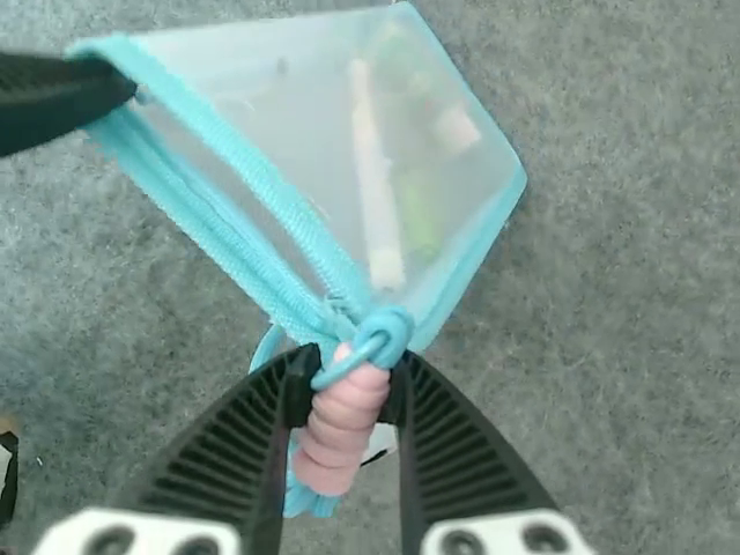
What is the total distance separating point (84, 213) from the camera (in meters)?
0.285

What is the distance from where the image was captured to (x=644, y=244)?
318mm

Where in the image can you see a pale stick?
(372, 174)

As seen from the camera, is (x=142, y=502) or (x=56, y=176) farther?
(x=56, y=176)

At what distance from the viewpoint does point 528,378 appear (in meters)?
0.305

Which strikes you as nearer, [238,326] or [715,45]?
[238,326]

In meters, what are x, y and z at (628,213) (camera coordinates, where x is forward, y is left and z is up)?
(0.318, -0.150, 0.039)

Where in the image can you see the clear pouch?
(348,152)

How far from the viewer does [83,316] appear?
11.14 inches

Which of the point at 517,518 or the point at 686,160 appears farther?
the point at 686,160

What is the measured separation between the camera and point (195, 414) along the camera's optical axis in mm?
287

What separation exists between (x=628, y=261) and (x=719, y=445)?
12.5 cm

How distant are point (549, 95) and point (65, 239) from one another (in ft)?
0.950

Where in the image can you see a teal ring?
[376,335]

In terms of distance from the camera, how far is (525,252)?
310mm

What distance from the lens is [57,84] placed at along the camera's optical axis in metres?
0.130

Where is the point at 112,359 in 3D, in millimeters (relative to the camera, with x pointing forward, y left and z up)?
(284, 146, -44)

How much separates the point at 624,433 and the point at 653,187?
0.489 feet

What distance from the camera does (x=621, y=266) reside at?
31.6cm

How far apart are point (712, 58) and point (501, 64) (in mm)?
139
